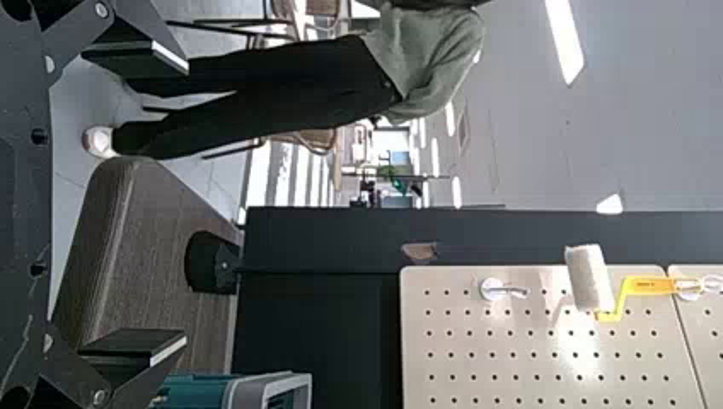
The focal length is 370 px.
(1) Estimate the distance from the camera to the spot at (309, 220).
Solution: ~0.604 m
(2) Does the spot at (691, 109) appear closer to the camera than the spot at (647, 336) in this picture? Reply YES or NO.
Solution: NO
(3) Of the two, the spot at (589, 229) and the spot at (152, 293), which is closest to the camera?
Solution: the spot at (152, 293)
(4) What is the depth value of the pegboard at (544, 339)?
Solution: ~0.515 m
